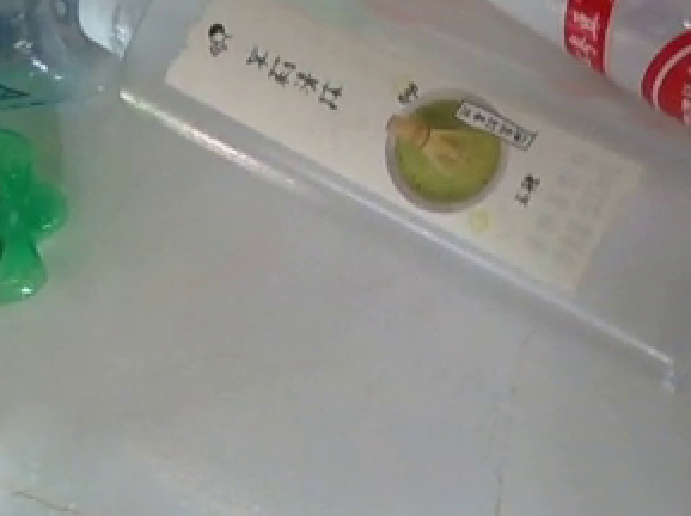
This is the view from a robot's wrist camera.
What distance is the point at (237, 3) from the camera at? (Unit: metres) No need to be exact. ~0.25 m.
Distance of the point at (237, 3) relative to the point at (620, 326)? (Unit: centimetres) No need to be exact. ~13 cm.
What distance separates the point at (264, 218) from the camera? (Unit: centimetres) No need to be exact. ~30 cm.
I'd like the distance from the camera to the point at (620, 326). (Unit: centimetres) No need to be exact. ~21 cm.
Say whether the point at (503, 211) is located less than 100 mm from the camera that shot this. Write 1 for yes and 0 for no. 0
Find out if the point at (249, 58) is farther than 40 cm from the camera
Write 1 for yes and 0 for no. 0
